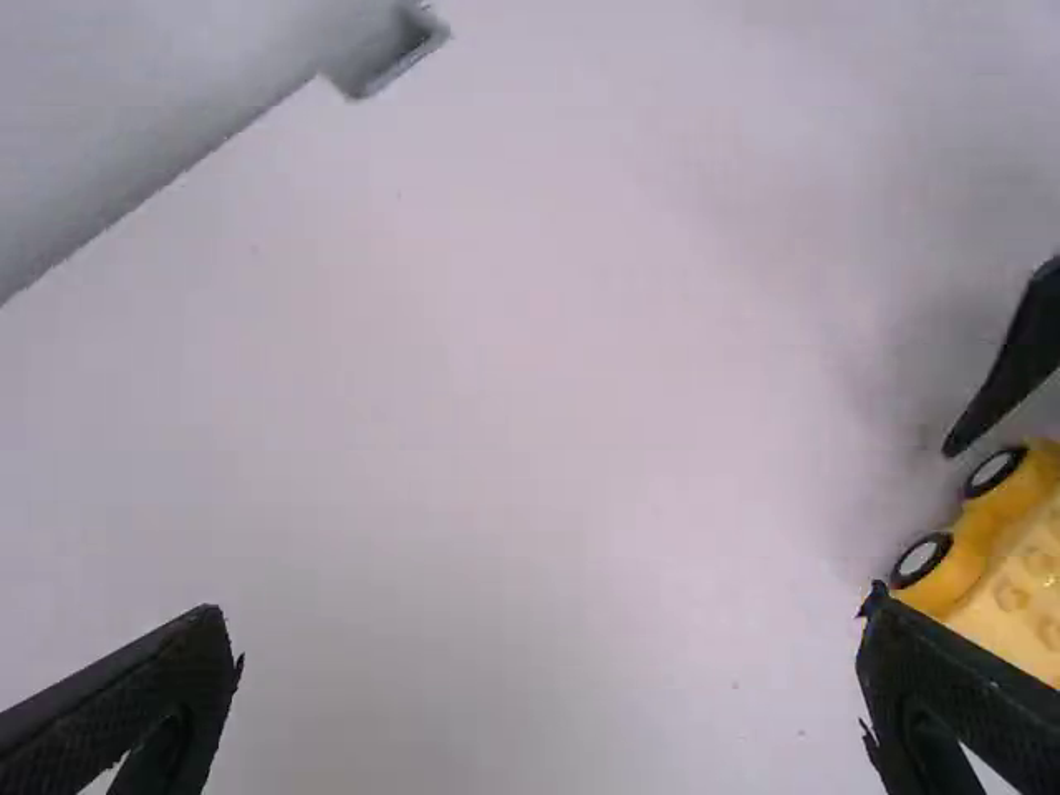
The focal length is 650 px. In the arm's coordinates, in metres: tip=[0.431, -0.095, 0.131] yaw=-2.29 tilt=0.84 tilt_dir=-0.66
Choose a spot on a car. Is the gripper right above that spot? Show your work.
Car: pixel (1006, 580)
Where the gripper would land: (575, 652)
Offset right in the image ≈ 0.145 m
Offset up in the image ≈ 0.022 m
Image right, in the arm's axes = (cos(yaw), sin(yaw)) = (cos(-2.29), sin(-2.29)) = (-0.659, -0.752)
Image up, in the arm's axes = (-sin(yaw), cos(yaw)) = (0.752, -0.659)
Move = offset right · image right + offset up · image up = 0.145 · (-0.659, -0.752) + 0.022 · (0.752, -0.659) = (-0.079, -0.124) m
New position = tip + move = (0.431, -0.095) + (-0.079, -0.124) = (0.352, -0.219) m
Distance to move = √((-0.079)² + (-0.124)²) = 0.147 m
Lined up (within 0.02 m)? 0.147 ≥ 0.02, so no
